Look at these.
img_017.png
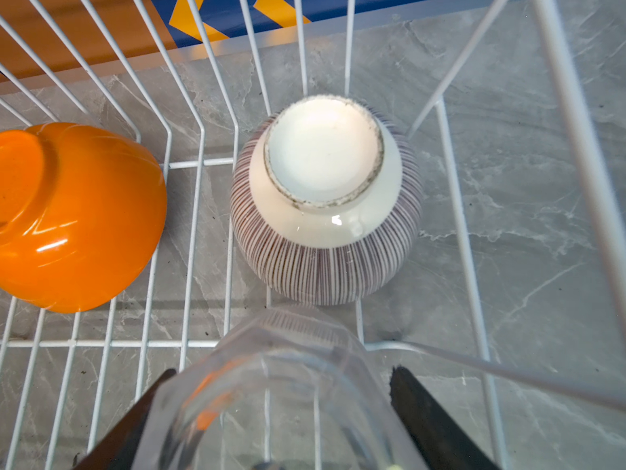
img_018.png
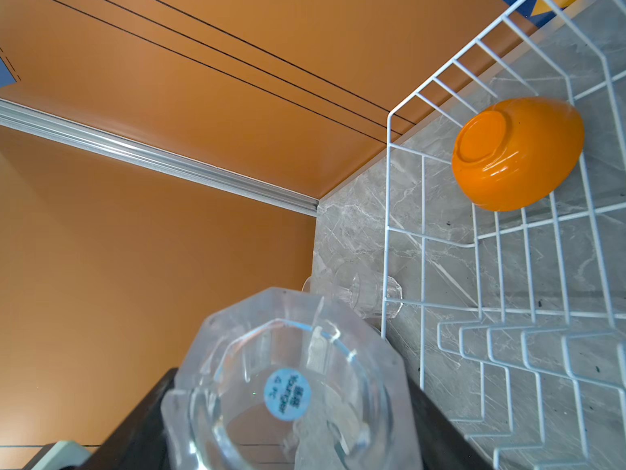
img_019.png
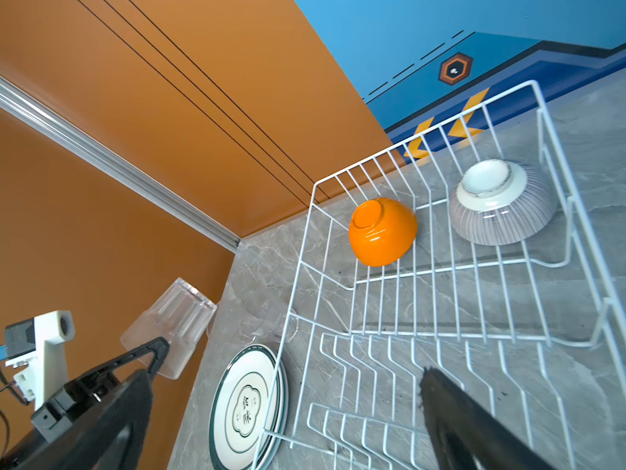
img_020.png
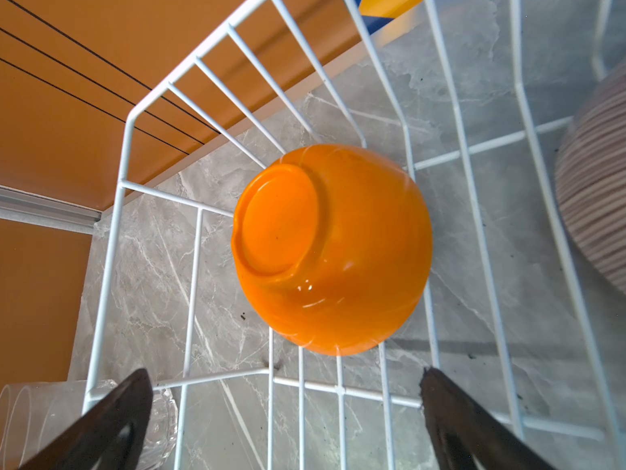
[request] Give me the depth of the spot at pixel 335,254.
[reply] Close to 116 millimeters.
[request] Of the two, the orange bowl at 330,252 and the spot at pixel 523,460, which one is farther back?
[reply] The orange bowl at 330,252 is further.
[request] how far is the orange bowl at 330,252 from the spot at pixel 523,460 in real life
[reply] I'd say 75 millimeters.
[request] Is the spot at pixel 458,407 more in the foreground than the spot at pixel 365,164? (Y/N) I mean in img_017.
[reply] N
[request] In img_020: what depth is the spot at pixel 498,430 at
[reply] Roughly 71 millimeters from the viewpoint.
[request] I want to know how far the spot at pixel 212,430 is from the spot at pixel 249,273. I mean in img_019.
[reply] That's roughly 351 millimeters.
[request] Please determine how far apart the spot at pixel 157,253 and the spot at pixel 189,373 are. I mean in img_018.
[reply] approx 701 millimeters
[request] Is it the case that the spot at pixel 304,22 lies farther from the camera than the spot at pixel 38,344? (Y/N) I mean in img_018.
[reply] N
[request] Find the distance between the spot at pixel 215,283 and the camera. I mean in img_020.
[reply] 266 millimeters from the camera.
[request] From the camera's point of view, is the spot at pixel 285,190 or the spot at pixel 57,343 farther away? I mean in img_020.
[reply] The spot at pixel 57,343.
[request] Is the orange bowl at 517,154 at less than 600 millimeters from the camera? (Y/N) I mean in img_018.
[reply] Y
